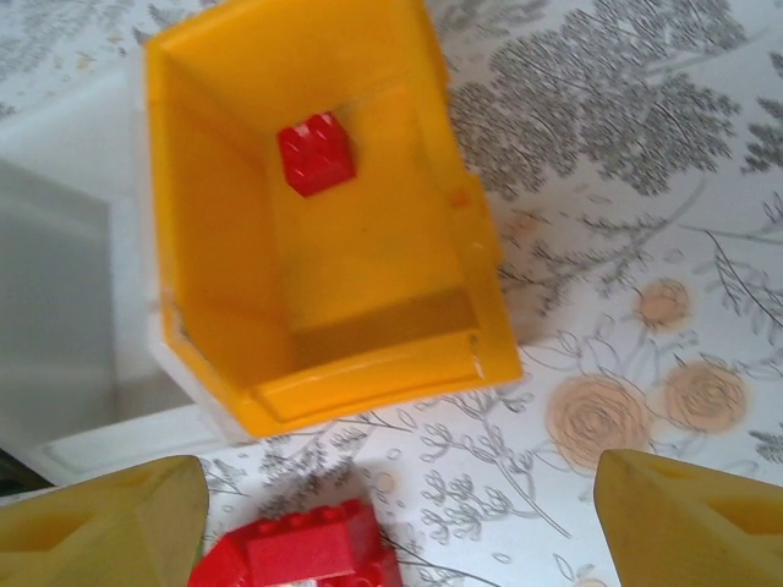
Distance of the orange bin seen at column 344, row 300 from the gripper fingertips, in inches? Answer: approx 6.0 inches
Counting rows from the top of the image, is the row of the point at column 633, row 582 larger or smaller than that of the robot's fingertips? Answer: larger
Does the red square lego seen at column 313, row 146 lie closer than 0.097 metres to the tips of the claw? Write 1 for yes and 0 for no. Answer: 0
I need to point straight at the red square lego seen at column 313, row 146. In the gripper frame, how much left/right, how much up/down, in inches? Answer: 1.6 inches to the left, 1.5 inches up
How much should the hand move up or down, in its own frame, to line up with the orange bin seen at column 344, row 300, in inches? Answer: 1.3 inches down
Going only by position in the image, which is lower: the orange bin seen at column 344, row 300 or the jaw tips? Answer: the jaw tips
